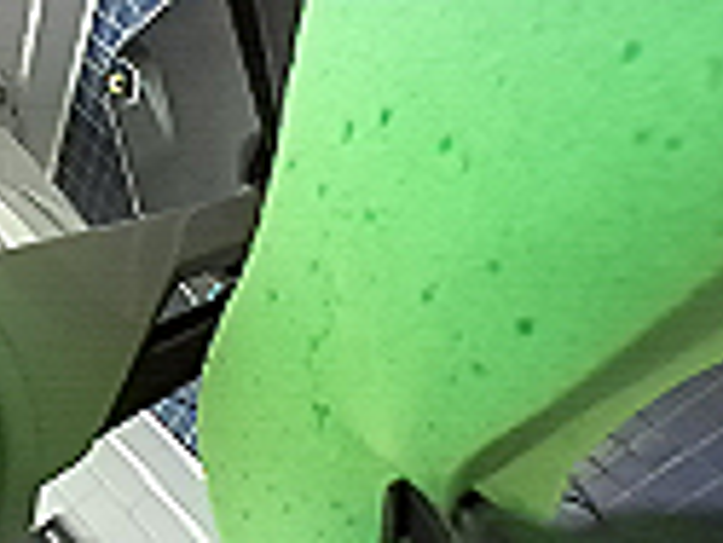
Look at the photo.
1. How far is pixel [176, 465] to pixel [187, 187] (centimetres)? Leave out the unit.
78.8
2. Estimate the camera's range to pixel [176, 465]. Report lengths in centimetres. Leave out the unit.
113.8
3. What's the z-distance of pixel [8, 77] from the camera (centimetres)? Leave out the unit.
95.3
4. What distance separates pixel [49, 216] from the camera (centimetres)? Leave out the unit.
70.1
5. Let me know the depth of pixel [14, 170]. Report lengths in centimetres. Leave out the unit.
90.6
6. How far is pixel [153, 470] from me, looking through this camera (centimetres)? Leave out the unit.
110.7
